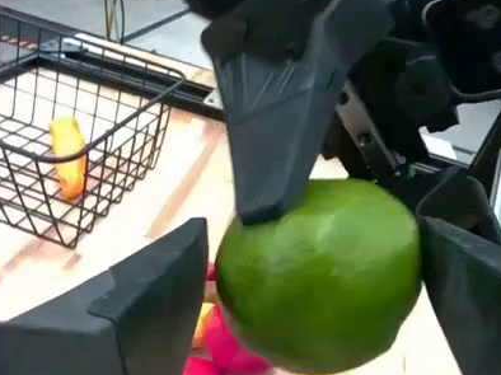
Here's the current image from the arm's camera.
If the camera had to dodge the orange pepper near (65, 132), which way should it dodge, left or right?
right
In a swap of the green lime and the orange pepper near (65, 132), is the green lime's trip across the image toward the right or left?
left
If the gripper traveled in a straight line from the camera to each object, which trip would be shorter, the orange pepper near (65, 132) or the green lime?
the green lime
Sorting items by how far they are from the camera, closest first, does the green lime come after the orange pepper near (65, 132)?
no
